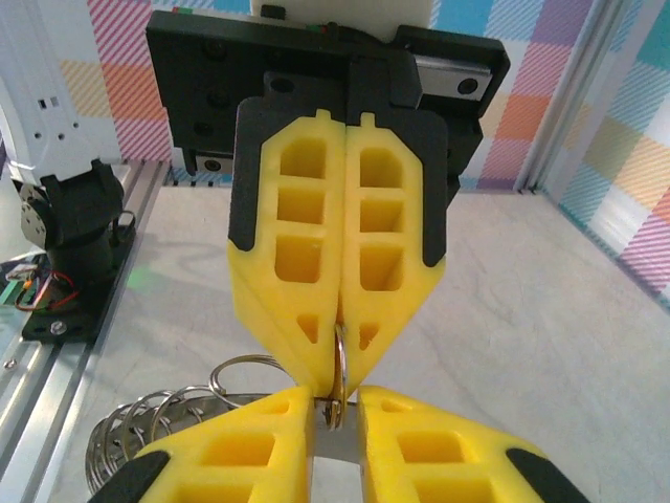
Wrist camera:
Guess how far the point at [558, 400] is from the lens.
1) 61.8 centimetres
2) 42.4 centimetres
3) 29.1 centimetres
2)
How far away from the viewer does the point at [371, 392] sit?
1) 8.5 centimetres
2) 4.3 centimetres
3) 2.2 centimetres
1)
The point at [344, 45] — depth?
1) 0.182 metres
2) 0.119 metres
2)
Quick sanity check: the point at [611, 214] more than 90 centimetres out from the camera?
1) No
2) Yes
1)
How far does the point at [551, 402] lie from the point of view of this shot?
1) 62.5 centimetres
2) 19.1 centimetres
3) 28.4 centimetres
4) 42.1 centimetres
4)
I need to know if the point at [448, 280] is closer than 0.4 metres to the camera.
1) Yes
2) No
2)
